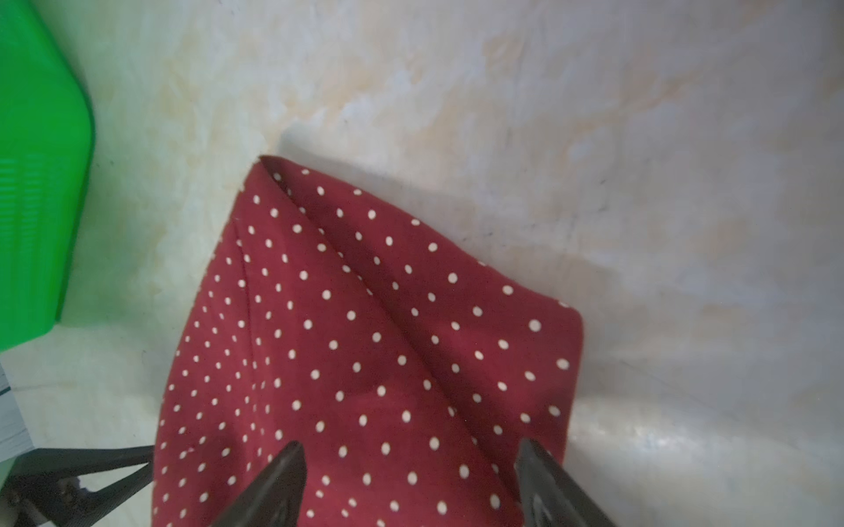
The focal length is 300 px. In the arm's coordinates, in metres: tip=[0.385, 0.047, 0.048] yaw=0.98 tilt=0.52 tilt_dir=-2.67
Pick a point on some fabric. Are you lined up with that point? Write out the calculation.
Fabric: at (361, 344)
Spot straight below the gripper: (447, 395)
Gap right in the image ≈ -0.037 m
Gap up in the image ≈ 0.015 m
Image right, in the arm's axes = (cos(yaw), sin(yaw)) = (cos(0.98), sin(0.98)) = (0.557, 0.830)
Image up, in the arm's axes = (-sin(yaw), cos(yaw)) = (-0.830, 0.557)
Move = gap right * image right + gap up * image up = -0.037 * (0.557, 0.830) + 0.015 * (-0.830, 0.557) = (-0.033, -0.022) m
New position = tip + move = (0.385, 0.047) + (-0.033, -0.022) = (0.352, 0.025) m
Length of the move = sqrt((-0.033)^2 + (-0.022)^2) = 0.040 m
Lined up (within 0.02 m)? 0.040 >= 0.02, so no
